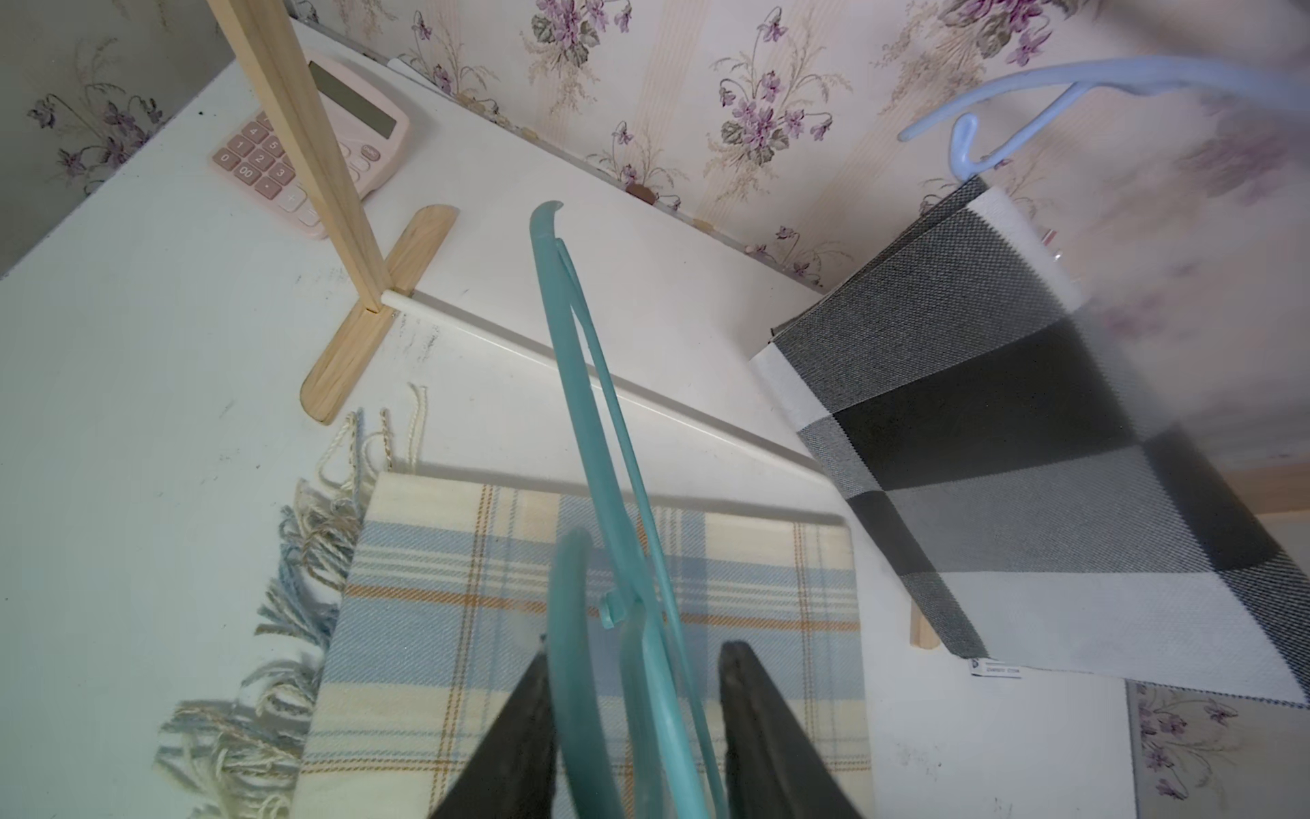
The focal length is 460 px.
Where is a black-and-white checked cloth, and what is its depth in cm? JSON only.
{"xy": [1075, 550], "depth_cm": 27.6}
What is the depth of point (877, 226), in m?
0.502
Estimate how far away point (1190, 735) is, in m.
0.508
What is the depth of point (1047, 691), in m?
0.472
